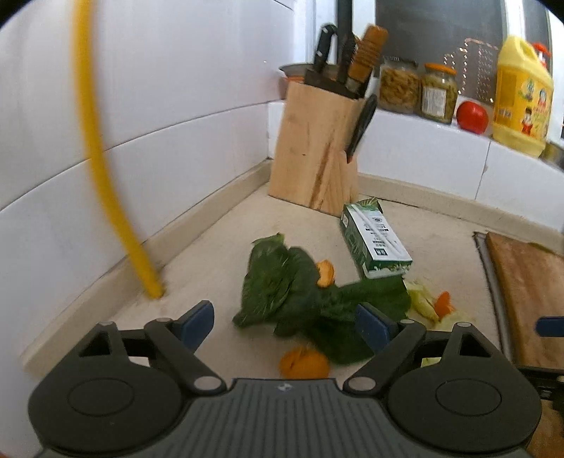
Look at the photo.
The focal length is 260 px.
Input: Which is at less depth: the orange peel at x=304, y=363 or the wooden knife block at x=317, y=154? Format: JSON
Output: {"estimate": "orange peel"}
